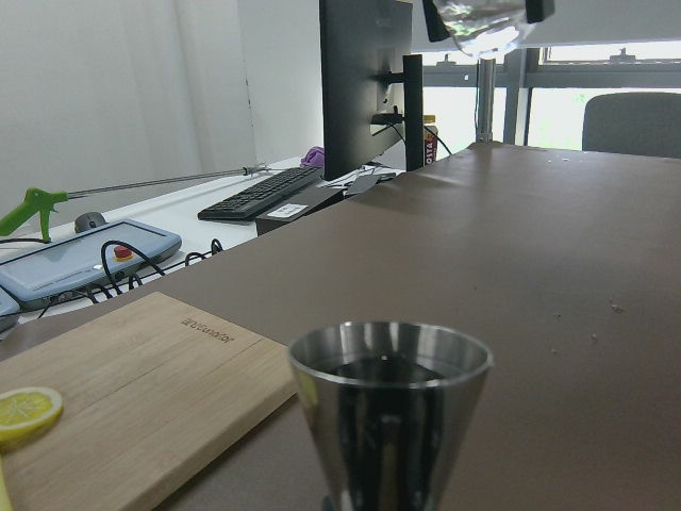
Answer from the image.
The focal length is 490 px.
**Question:** is the spot at (170, 369) behind the spot at (13, 53) depth-wise
**Answer:** no

**Question:** Report the depth value at the spot at (343, 452).
**Answer:** 10.4 cm

**Question:** Could you tell me how far apart the spot at (635, 177) and the spot at (343, 452) really are?
**Answer:** 103.6 cm

